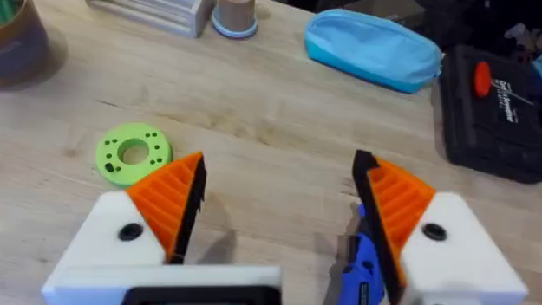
### So how far is pixel (x=473, y=29) from pixel (x=120, y=42)? [millimeters]
~2292mm.

### What distance separates pixel (x=120, y=42) from the camera? [millimeters]
~497mm.

### Give me the range from the camera to pixel (x=199, y=28). [millimeters]
~526mm.

### In this photo, does pixel (x=473, y=29) lie less than 1100mm from the point the shot was taken from? True or false?
False.

### what is distance between pixel (x=199, y=28) and pixel (x=264, y=236)
[millimeters]
~355mm.

### If I'm looking through this camera, how far away is pixel (x=107, y=120)? [millimeters]
~437mm.

### Does the gap between the lens and pixel (x=107, y=123) exceed 300mm? True or false?
True.

### Q: distance between pixel (x=107, y=120) and pixel (x=58, y=178)? [millimeters]
~94mm.

